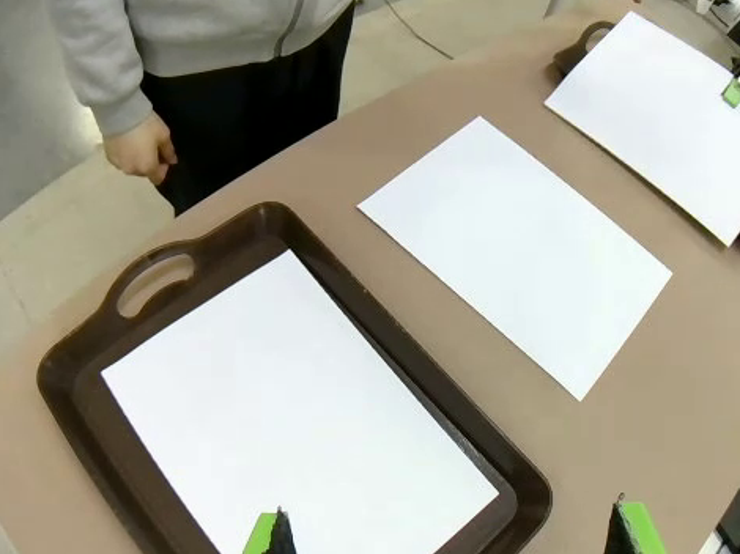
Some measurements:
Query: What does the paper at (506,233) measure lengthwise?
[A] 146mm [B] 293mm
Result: [B]
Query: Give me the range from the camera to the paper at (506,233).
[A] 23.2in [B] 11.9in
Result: [A]
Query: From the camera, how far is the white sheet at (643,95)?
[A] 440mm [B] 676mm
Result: [B]
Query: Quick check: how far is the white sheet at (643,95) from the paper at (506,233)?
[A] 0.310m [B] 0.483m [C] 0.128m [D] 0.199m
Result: [A]
